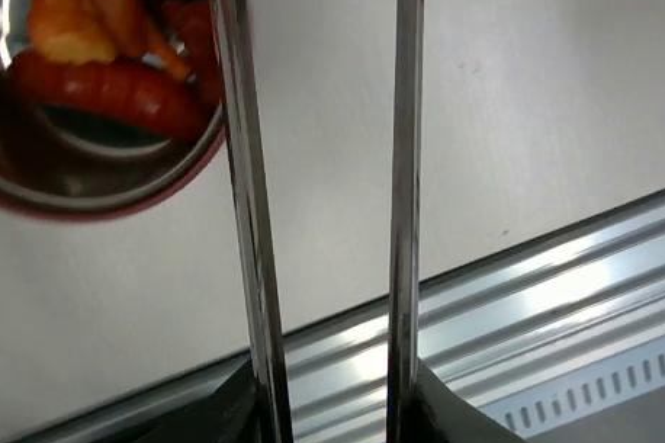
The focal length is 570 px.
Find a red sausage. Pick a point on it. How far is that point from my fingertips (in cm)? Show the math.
Where the fingertips would meet: pixel (334, 363), depth ~ 14.9 cm
Red sausage: pixel (128, 92), depth ~ 26.7 cm
Ahead = object depth - fingertip depth = 26.7 - 14.9 = 11.8 cm
Right of the fingertips ~ -9.7 cm
Down from the fingertips ~ -11.3 cm
Distance = sqrt(ahead**2 + right**2 + down**2) = sqrt(11.8**2 + (-9.7)**2 + (-11.3)**2) = 19.0 cm
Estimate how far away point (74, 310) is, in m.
0.34
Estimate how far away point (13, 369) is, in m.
0.35
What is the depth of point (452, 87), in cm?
31.1
